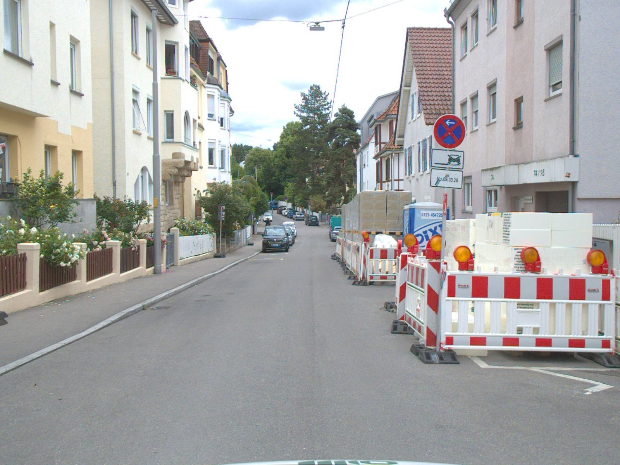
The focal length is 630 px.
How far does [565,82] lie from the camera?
14.7 m

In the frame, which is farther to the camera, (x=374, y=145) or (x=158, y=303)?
(x=374, y=145)

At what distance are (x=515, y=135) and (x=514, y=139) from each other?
12 cm

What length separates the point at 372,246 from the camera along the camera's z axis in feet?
67.1

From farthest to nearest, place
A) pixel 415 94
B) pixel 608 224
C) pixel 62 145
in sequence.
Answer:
1. pixel 415 94
2. pixel 62 145
3. pixel 608 224

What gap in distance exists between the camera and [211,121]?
147 feet

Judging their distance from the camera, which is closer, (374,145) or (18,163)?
(18,163)

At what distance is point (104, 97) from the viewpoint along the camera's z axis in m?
25.1

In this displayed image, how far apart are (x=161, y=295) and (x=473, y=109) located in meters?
13.9

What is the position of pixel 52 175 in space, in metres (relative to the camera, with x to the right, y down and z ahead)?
(-7.61, -1.61, 18.59)

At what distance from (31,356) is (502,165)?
1527 cm

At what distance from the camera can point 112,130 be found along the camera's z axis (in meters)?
25.2

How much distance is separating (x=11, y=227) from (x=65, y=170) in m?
4.09

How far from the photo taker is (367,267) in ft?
58.4

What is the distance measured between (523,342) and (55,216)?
12098 mm

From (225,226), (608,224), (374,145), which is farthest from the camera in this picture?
(374,145)

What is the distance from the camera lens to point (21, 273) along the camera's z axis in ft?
39.4

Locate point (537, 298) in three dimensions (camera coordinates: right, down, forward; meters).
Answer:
(2.79, 0.77, 7.65)

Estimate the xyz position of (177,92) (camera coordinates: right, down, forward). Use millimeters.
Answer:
(-6586, -6649, 31130)

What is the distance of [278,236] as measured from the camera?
42867mm

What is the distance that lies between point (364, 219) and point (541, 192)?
5839 mm

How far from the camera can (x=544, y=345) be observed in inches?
298
